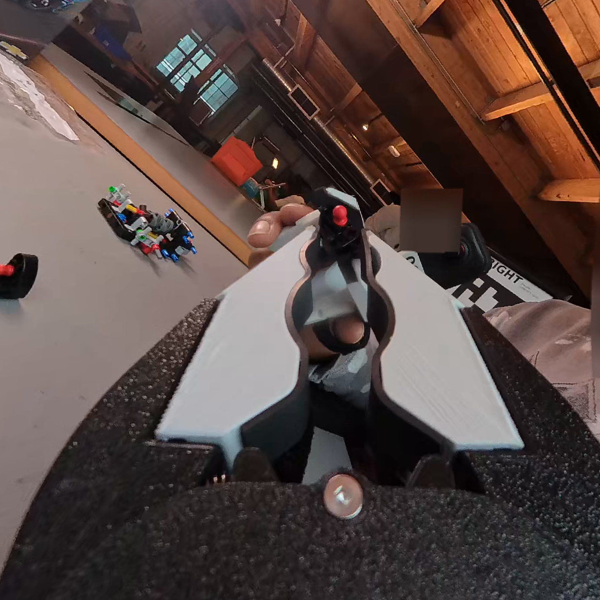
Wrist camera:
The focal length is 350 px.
What distance separates point [478, 359] from the camera in centimeters? Answer: 7.6
Find the distance between point [591, 137] and the camera. (in centimeters) Answer: 247.7
From where this photo was taken, how far away is point [379, 407] in centimeters? Answer: 7.2
How far apart, point to point, are point [385, 591] and point [490, 36] in centimeters? Answer: 435.6
How far into the scene is point [490, 36], counting from the camera in centimeters? Answer: 300.4
how far apart point [379, 407] and point [525, 134]
(in centimeters) Answer: 488.8
need distance point [478, 359] to point [13, 30]
(in centimeters) Answer: 72.3
camera to point [385, 591] distance pls
(in centimeters) Answer: 4.5
